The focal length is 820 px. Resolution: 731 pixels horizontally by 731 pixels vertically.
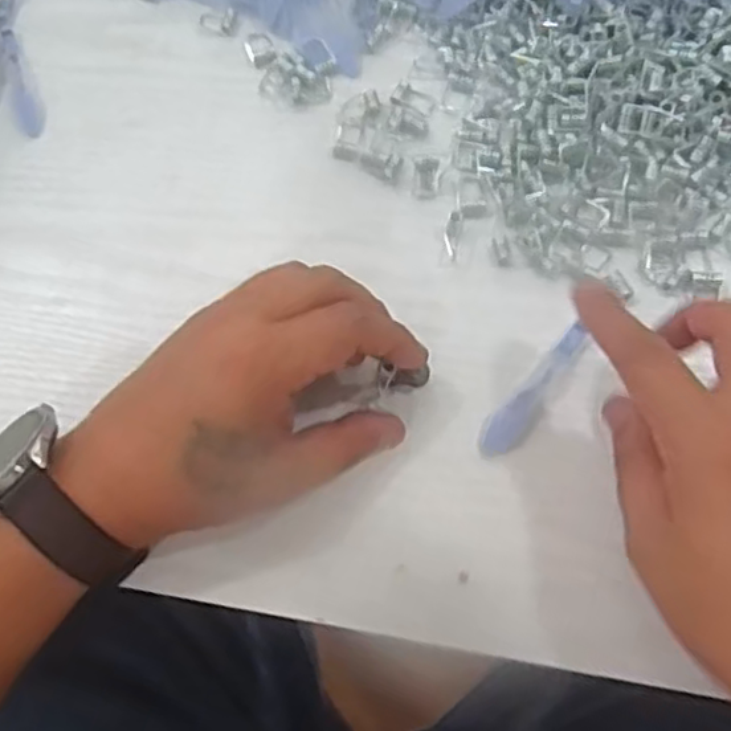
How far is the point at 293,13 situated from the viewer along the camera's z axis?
0.452m

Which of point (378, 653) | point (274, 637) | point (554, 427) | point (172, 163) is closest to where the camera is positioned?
point (554, 427)

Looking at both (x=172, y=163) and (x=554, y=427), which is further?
(x=172, y=163)

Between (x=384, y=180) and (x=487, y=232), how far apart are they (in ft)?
0.196

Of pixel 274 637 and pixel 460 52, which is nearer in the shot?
pixel 460 52

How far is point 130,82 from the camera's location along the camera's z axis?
1.455 ft

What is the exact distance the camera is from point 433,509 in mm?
374

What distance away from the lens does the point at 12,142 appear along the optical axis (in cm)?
43.2

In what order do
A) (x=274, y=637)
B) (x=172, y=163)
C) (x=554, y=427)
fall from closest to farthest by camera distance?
(x=554, y=427) → (x=172, y=163) → (x=274, y=637)

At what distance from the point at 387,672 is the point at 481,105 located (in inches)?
26.85

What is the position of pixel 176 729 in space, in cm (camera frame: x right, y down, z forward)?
(-10.8, 20.1, 47.2)

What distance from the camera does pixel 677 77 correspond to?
419 millimetres

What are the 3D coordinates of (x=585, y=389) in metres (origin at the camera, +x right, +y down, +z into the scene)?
(0.099, 0.009, 0.388)

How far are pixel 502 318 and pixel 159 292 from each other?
17.1cm

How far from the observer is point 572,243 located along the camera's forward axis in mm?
408

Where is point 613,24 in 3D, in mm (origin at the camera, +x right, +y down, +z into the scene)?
(128, -179, 424)

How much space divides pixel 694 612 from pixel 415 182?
0.760 ft

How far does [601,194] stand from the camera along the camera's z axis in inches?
16.25

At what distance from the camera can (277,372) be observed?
32.2 cm

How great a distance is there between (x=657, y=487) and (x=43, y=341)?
0.934ft

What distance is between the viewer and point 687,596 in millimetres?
305

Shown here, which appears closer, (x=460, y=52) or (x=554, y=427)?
(x=554, y=427)
